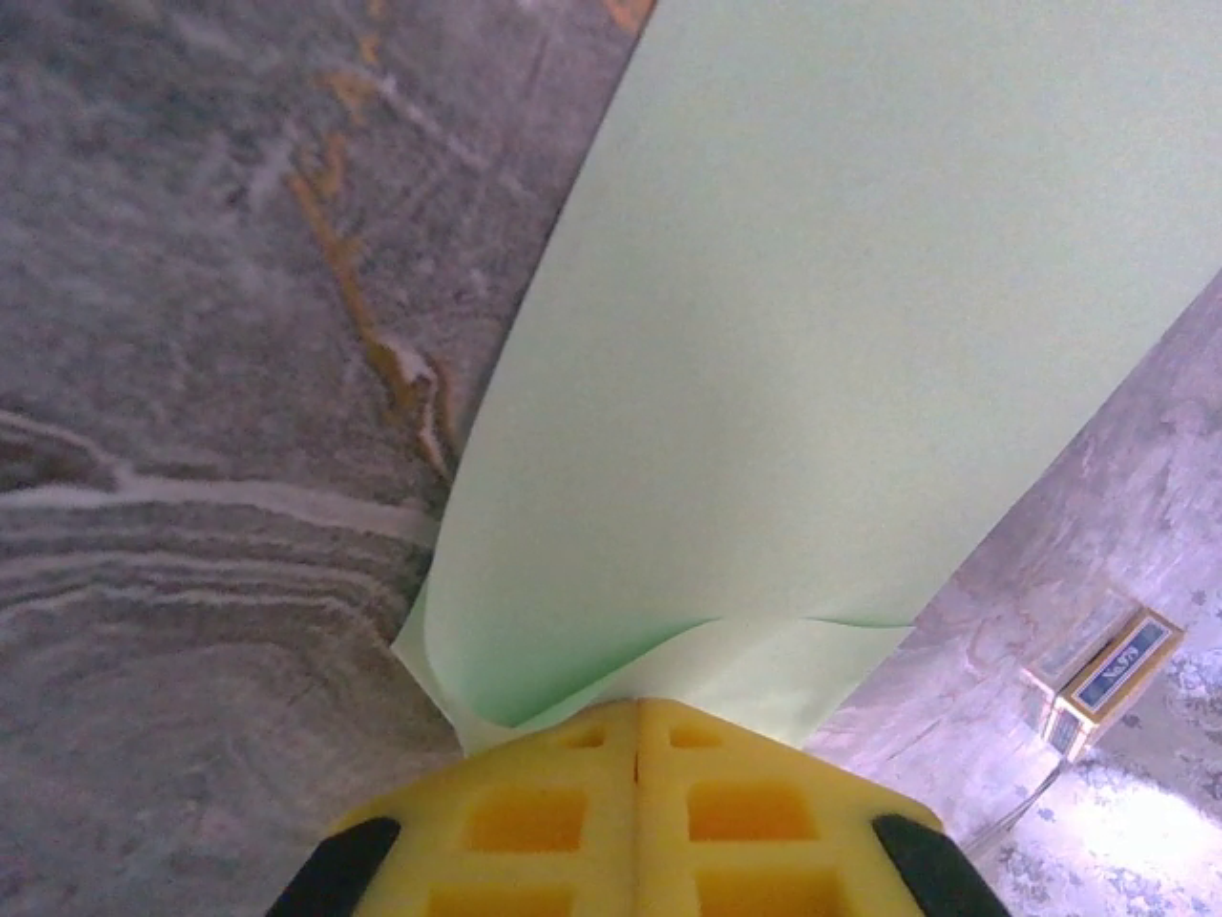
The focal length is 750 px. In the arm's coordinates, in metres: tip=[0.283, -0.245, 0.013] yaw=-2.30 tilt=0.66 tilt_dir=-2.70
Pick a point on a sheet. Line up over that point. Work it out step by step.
Sheet: pixel (821, 344)
Where the gripper would land: (622, 730)
Offset right in the image ≈ 0.023 m
Offset up in the image ≈ 0.049 m
Image right, in the arm's axes = (cos(yaw), sin(yaw)) = (cos(-2.30), sin(-2.30)) = (-0.666, -0.746)
Image up, in the arm's axes = (-sin(yaw), cos(yaw)) = (0.746, -0.666)
Move = offset right * image right + offset up * image up = 0.023 * (-0.666, -0.746) + 0.049 * (0.746, -0.666) = (0.021, -0.050) m
Goal = tip + move = (0.283, -0.245) + (0.021, -0.050) = (0.304, -0.295) m
Distance to move = sqrt(0.021^2 + (-0.050)^2) = 0.054 m
Lined up before moving (within 0.02 m)? 0.054 >= 0.02, so no
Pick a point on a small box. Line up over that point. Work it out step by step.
Small box: pixel (1102, 669)
Where the gripper would land: (622, 730)
Offset right in the image ≈ 0.257 m
Offset up in the image ≈ -0.199 m, ignoring height (the point only appears above the landing spot because of the viewpoint)
Image right, in the arm's axes = (cos(yaw), sin(yaw)) = (cos(-2.30), sin(-2.30)) = (-0.666, -0.746)
Image up, in the arm's axes = (-sin(yaw), cos(yaw)) = (0.746, -0.666)
Move = offset right * image right + offset up * image up = 0.257 * (-0.666, -0.746) + (-0.199) * (0.746, -0.666) = (-0.320, -0.059) m
Goal = tip + move = (0.283, -0.245) + (-0.320, -0.059) = (-0.037, -0.304) m
Distance to move = sqrt((-0.320)^2 + (-0.059)^2) = 0.325 m
Lined up before moving (within 0.02 m)? 0.325 >= 0.02, so no
